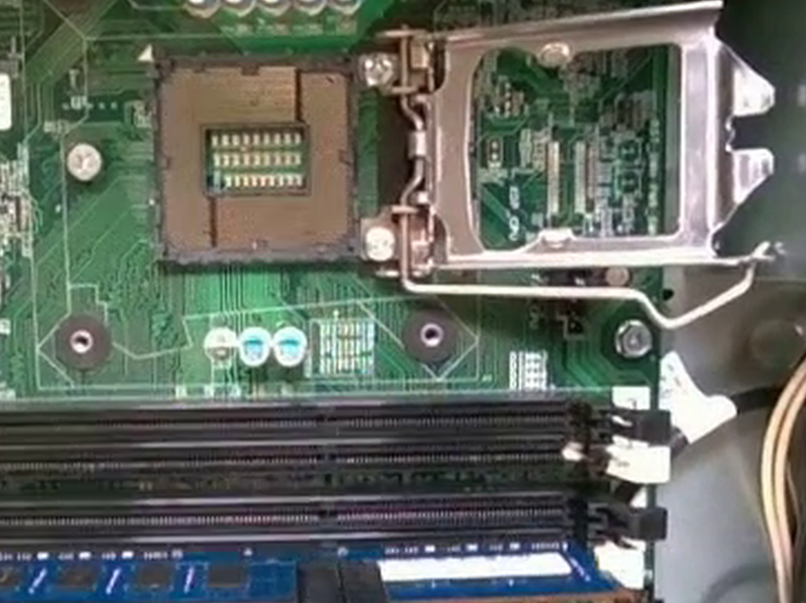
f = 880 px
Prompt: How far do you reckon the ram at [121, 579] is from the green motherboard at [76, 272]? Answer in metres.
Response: ~0.065 metres

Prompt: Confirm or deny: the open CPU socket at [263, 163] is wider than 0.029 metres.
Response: Yes

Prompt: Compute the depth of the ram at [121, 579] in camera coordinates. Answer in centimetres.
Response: ~17.8 centimetres

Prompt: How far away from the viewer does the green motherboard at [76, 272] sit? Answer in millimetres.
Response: ~188 millimetres

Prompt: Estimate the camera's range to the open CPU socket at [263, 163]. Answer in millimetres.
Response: ~185 millimetres

